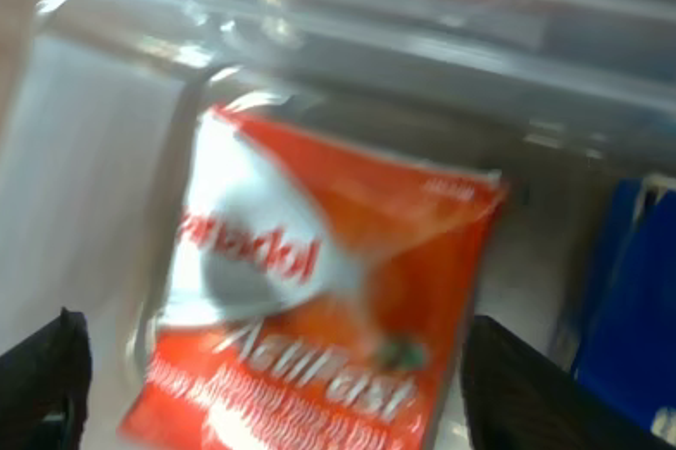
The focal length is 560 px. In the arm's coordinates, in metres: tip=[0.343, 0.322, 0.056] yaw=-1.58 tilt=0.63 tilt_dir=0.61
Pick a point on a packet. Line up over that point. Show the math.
Packet: pixel (333, 231)
Spot straight below the gripper: (316, 332)
Gap right in the image ≈ 0.004 m
Gap up in the image ≈ 0.021 m
Image right, in the arm's axes = (cos(yaw), sin(yaw)) = (cos(-1.58), sin(-1.58)) = (-0.009, -1.000)
Image up, in the arm's axes = (-sin(yaw), cos(yaw)) = (1.000, -0.009)
Move = gap right * image right + gap up * image up = 0.004 * (-0.009, -1.000) + 0.021 * (1.000, -0.009) = (0.021, -0.004) m
New position = tip + move = (0.343, 0.322) + (0.021, -0.004) = (0.364, 0.318) m
Length of the move = sqrt(0.021^2 + (-0.004)^2) = 0.021 m
Lined up before moving (within 0.02 m)? 0.021 >= 0.02, so no
